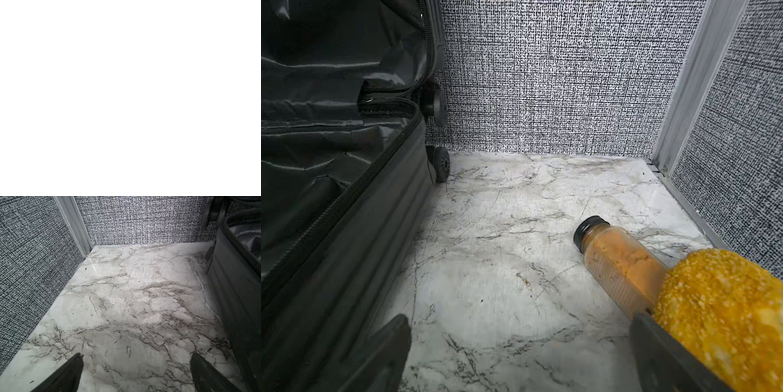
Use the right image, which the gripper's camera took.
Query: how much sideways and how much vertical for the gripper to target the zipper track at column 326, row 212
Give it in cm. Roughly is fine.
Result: Left 12cm and up 2cm
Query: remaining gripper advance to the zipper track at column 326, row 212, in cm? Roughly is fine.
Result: 5cm
